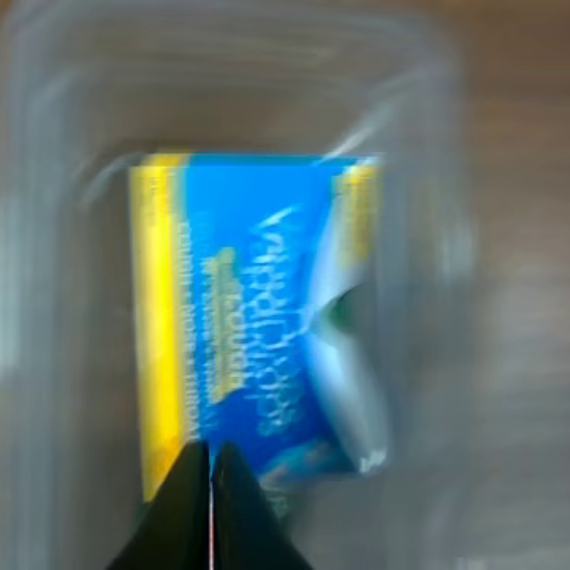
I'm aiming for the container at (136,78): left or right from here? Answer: left
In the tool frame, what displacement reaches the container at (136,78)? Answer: left: 37 mm, then up: 54 mm, then forward: 190 mm
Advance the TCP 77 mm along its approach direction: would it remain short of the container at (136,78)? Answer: yes
